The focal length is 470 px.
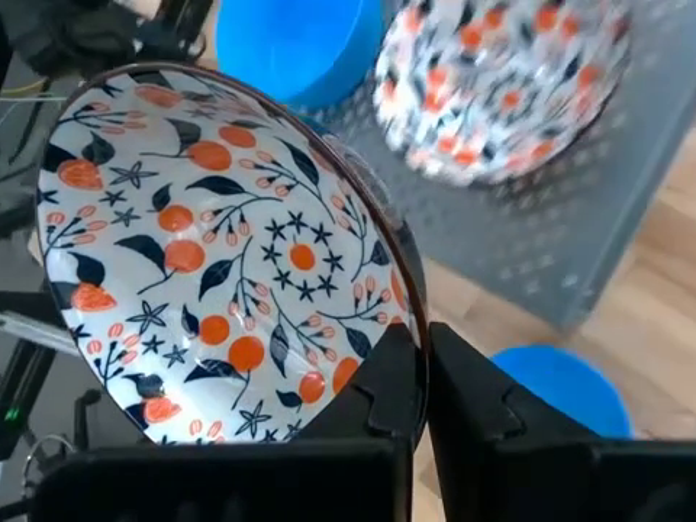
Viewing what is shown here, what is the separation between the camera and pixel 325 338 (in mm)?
153

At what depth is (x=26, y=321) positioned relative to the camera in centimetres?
65.9

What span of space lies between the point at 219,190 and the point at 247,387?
0.065 meters

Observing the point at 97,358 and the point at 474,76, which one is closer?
the point at 97,358

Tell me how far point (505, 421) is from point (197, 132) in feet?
0.369

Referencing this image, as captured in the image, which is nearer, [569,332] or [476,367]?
[476,367]

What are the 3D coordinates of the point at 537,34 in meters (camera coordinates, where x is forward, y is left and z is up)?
(0.238, -0.099, 0.118)

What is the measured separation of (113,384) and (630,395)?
33.7 cm

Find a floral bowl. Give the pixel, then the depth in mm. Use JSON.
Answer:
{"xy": [218, 254], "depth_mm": 158}

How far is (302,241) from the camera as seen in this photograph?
0.491 feet

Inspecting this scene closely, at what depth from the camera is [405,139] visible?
238 millimetres

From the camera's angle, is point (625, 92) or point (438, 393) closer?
point (438, 393)

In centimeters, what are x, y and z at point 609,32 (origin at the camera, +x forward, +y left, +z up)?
(21.7, -12.6, 11.0)

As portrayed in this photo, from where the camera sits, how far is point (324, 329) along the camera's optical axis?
153 mm

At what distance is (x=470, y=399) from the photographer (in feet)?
0.224

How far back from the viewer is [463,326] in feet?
1.329

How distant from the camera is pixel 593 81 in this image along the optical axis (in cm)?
22.2

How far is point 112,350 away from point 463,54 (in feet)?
0.734
